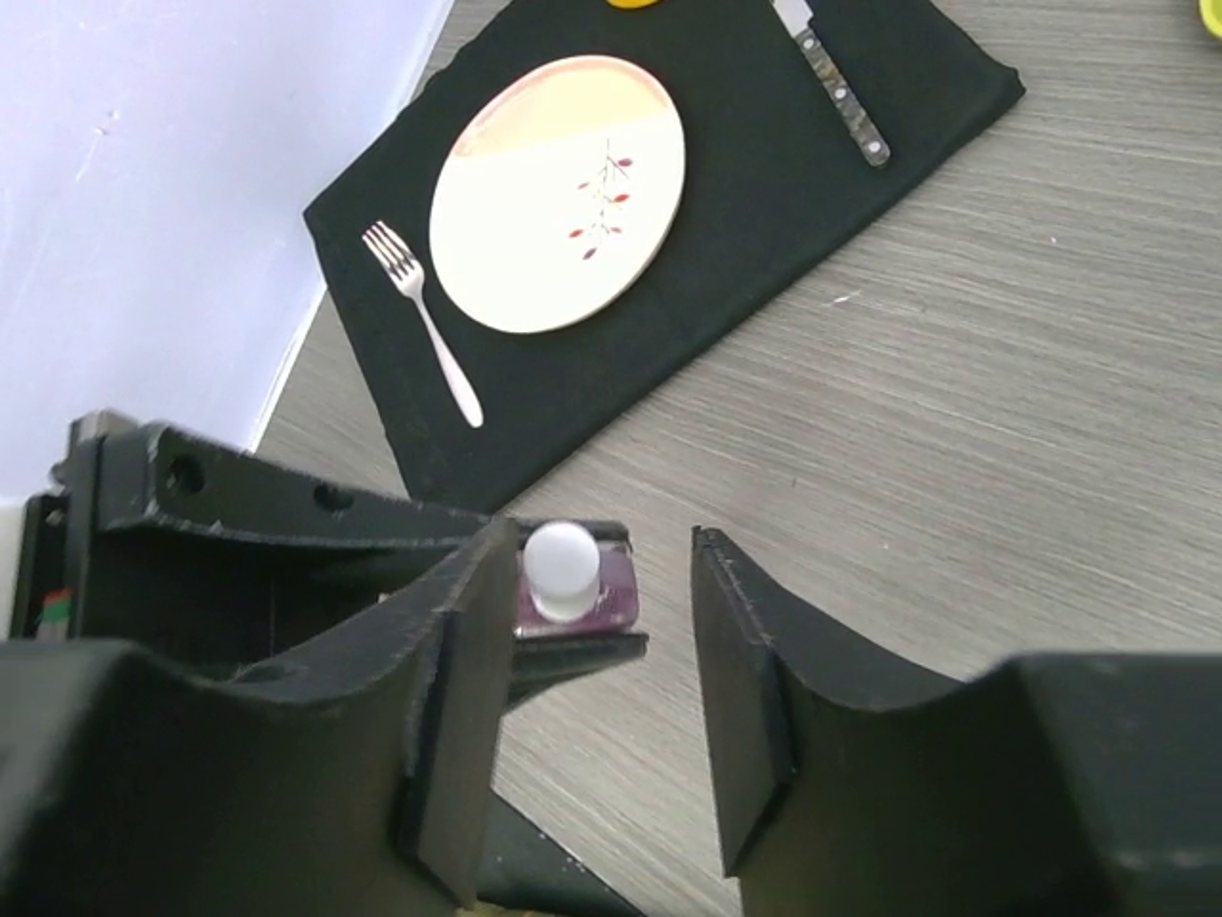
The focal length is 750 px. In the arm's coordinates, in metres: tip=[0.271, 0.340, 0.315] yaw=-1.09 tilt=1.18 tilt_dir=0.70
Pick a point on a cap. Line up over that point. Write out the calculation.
Cap: at (562, 564)
Where the gripper would land: (606, 549)
Gap right in the picture ≈ -0.009 m
Gap up in the picture ≈ -0.003 m
Picture right, in the arm's axes = (cos(yaw), sin(yaw)) = (cos(-1.09), sin(-1.09)) = (0.462, -0.887)
Picture up, in the arm's axes = (-sin(yaw), cos(yaw)) = (0.887, 0.462)
Move = gap right × picture right + gap up × picture up = -0.009 × (0.462, -0.887) + (-0.003) × (0.887, 0.462) = (-0.007, 0.007) m
Goal = tip + move = (0.271, 0.340) + (-0.007, 0.007) = (0.264, 0.347) m
Distance to move = √((-0.007)² + 0.007²) = 0.010 m
Lined up already (within 0.02 m)? 0.010 < 0.02, so yes
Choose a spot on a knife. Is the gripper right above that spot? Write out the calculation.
Knife: at (833, 86)
Where the gripper would land: (606, 549)
Gap right in the picture ≈ 0.012 m
Gap up in the picture ≈ 0.310 m
Picture right, in the arm's axes = (cos(yaw), sin(yaw)) = (cos(-1.09), sin(-1.09)) = (0.462, -0.887)
Picture up, in the arm's axes = (-sin(yaw), cos(yaw)) = (0.887, 0.462)
Move = gap right × picture right + gap up × picture up = 0.012 × (0.462, -0.887) + 0.310 × (0.887, 0.462) = (0.281, 0.133) m
Goal = tip + move = (0.271, 0.340) + (0.281, 0.133) = (0.552, 0.473) m
Distance to move = √(0.281² + 0.133²) = 0.311 m
Lined up (within 0.02 m)? 0.311 ≥ 0.02, so no
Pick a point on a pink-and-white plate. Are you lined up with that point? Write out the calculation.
Pink-and-white plate: at (558, 191)
Where the gripper would land: (606, 549)
Gap right in the picture ≈ -0.183 m
Gap up in the picture ≈ 0.296 m
Picture right, in the arm's axes = (cos(yaw), sin(yaw)) = (cos(-1.09), sin(-1.09)) = (0.462, -0.887)
Picture up, in the arm's axes = (-sin(yaw), cos(yaw)) = (0.887, 0.462)
Move = gap right × picture right + gap up × picture up = -0.183 × (0.462, -0.887) + 0.296 × (0.887, 0.462) = (0.178, 0.299) m
Goal = tip + move = (0.271, 0.340) + (0.178, 0.299) = (0.449, 0.639) m
Distance to move = √(0.178² + 0.299²) = 0.348 m
Lined up (within 0.02 m)? 0.348 ≥ 0.02, so no
